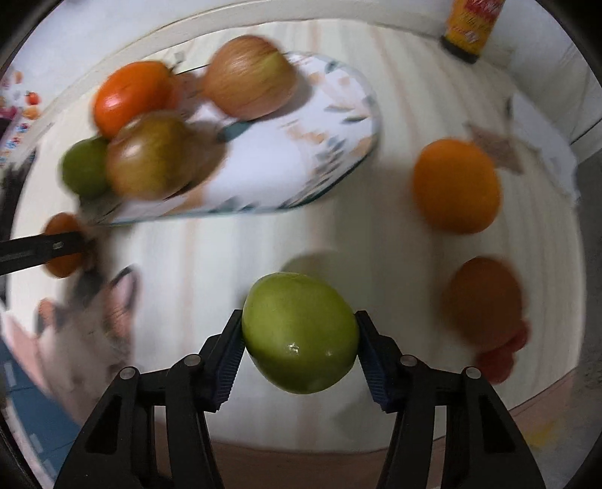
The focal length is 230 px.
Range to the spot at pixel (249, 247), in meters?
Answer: The spot at pixel (249, 247) sits about 0.14 meters away.
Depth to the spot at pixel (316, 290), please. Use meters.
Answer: 0.10 meters from the camera.
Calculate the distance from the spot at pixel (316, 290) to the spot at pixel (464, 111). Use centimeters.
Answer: Around 23 centimeters.
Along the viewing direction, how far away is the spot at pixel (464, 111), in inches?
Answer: Around 6 inches.
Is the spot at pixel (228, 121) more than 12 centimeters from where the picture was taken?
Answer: Yes.
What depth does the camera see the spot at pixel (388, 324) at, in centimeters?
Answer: About 13 centimeters.
